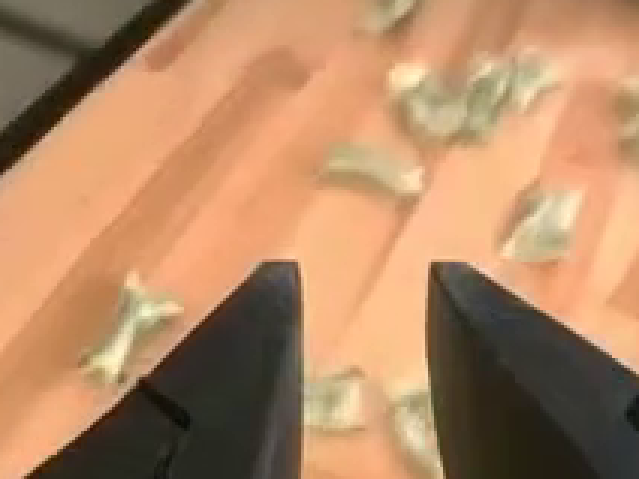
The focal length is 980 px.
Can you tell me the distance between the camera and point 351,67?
0.56 m

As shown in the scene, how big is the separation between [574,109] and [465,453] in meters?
0.49

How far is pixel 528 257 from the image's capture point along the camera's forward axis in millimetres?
473

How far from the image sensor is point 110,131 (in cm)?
50.5

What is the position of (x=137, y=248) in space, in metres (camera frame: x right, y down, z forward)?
(-0.084, 0.003, 0.452)

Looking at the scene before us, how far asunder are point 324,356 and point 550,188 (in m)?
0.16

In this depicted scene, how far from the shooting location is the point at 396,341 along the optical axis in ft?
1.41

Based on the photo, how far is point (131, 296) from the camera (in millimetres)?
421

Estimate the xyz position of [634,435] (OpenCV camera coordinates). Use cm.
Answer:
(2.1, 1.3, 6.8)

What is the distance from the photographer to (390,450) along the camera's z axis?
0.39 m

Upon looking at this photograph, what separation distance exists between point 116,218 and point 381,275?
127 mm

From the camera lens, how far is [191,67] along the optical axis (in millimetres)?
548

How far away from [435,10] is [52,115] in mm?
251

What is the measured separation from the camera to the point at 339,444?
393 millimetres

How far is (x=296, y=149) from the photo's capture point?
509 mm

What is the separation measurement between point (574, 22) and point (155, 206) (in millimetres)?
307

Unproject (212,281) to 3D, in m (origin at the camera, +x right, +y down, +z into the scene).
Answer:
(-0.048, 0.018, 0.443)

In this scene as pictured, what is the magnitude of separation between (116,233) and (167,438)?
39.8 cm
